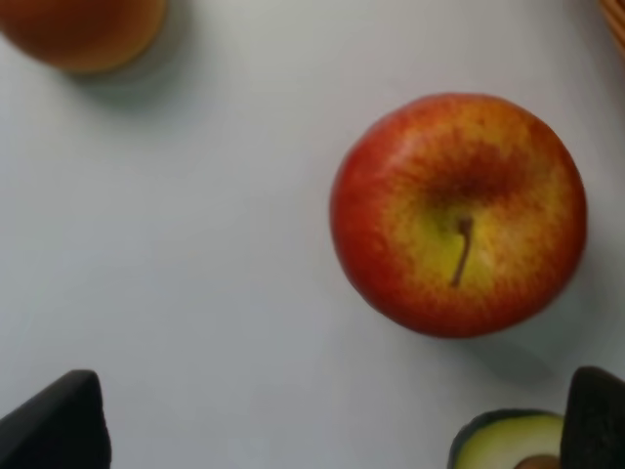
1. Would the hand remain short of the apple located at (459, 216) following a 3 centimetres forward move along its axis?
yes
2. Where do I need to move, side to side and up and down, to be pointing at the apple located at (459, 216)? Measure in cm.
right: 3.8, then up: 1.6
